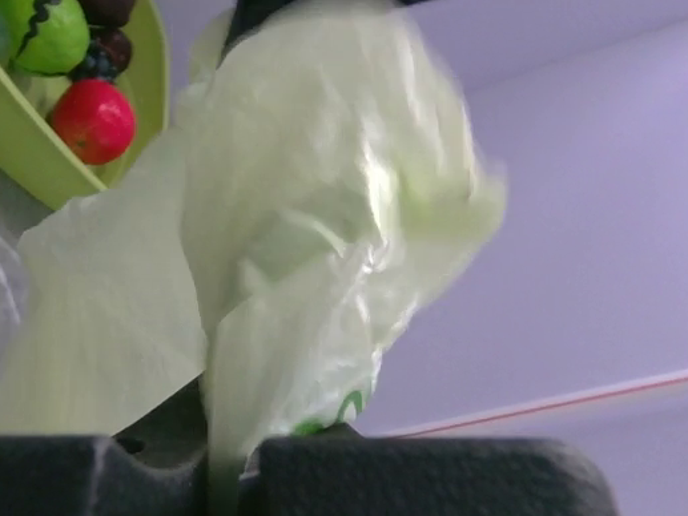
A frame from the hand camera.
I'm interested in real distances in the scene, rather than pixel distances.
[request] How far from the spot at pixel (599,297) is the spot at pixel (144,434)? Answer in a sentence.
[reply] Taking depth into account, the spot at pixel (144,434) and the spot at pixel (599,297) are 29 in apart.
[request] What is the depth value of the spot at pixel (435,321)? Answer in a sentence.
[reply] From the lens, the spot at pixel (435,321) is about 31 in away.
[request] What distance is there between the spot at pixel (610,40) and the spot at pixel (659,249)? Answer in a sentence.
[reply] Going straight from the spot at pixel (610,40) to the spot at pixel (659,249) covers 13 in.
